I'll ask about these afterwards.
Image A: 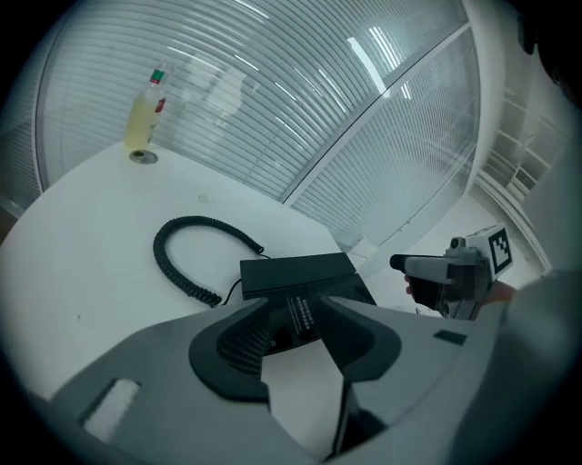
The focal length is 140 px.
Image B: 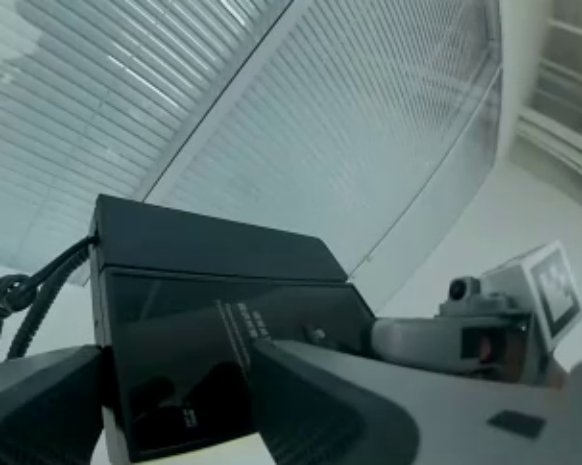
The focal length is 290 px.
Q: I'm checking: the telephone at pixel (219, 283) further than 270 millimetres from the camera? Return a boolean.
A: false
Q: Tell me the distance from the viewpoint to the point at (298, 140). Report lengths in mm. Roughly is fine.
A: Roughly 690 millimetres.
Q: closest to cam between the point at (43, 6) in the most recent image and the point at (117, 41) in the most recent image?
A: The point at (43, 6) in the most recent image, by the look of it.
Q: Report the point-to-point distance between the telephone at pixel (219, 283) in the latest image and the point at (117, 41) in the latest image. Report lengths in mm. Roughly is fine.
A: Around 426 millimetres, point to point.
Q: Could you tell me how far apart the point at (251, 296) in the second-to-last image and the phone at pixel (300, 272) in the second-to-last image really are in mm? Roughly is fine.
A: 75 millimetres or so.
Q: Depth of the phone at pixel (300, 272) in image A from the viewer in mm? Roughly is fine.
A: That's 192 millimetres.
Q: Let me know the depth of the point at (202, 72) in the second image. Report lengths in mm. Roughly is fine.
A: Around 443 millimetres.
